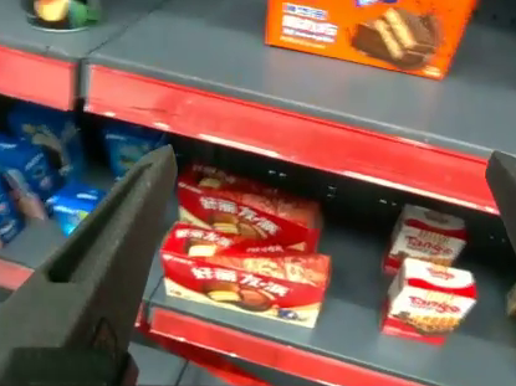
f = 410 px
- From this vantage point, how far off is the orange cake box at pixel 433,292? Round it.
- Roughly 56 centimetres.
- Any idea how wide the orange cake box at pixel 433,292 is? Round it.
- Roughly 12 centimetres.
